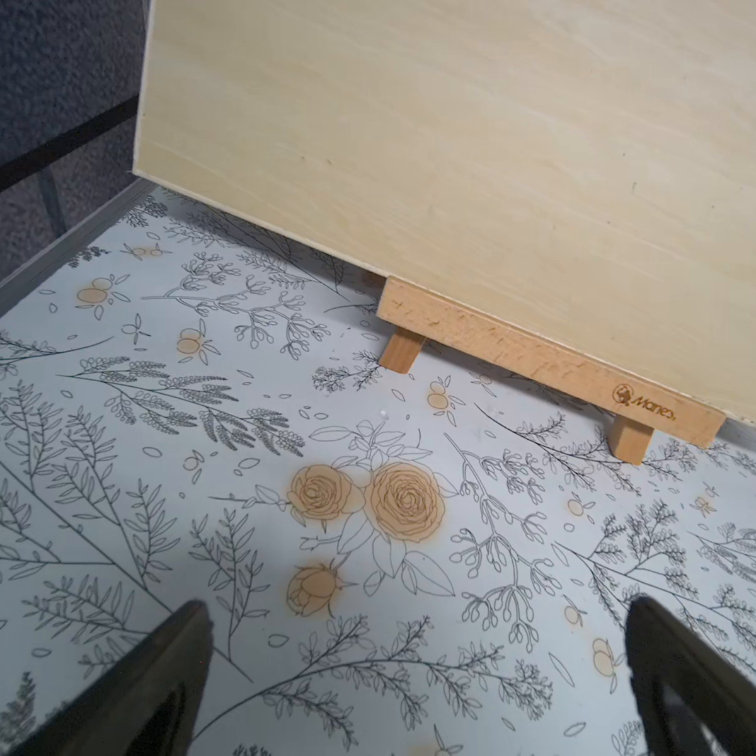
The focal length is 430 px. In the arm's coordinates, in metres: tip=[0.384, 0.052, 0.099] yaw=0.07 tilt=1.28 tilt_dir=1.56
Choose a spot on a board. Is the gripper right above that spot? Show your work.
Board: pixel (712, 190)
Going straight down, the gripper lands at: (351, 698)
Gap right in the image ~ 0.130 m
Gap up in the image ~ 0.169 m
Image right, in the arm's axes = (cos(yaw), sin(yaw)) = (cos(0.07), sin(0.07)) = (0.998, 0.070)
Image up, in the arm's axes = (-sin(yaw), cos(yaw)) = (-0.070, 0.998)
Move = gap right * image right + gap up * image up = 0.130 * (0.998, 0.070) + 0.169 * (-0.070, 0.998) = (0.118, 0.178) m
New position = tip + move = (0.384, 0.052) + (0.118, 0.178) = (0.502, 0.230) m
Length of the move = sqrt(0.118**2 + 0.178**2) = 0.214 m
Lined up (within 0.02 m)? 0.214 >= 0.02, so no
